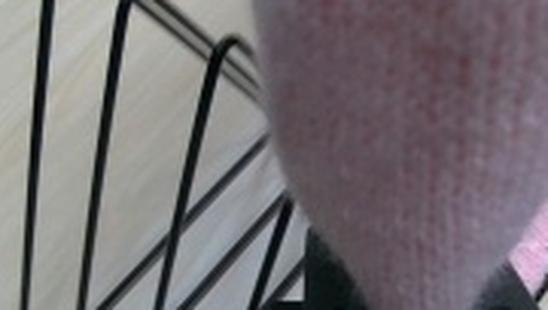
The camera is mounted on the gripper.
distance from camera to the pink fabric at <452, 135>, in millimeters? Its depth is about 62 millimeters.
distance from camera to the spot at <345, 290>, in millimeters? Its depth is about 89 millimeters.
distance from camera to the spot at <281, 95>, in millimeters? Its depth is about 68 millimeters.
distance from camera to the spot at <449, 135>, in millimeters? Its depth is about 62 millimeters.
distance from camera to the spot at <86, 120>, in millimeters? Its depth is about 394 millimeters.
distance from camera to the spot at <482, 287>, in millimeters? Its depth is about 75 millimeters.
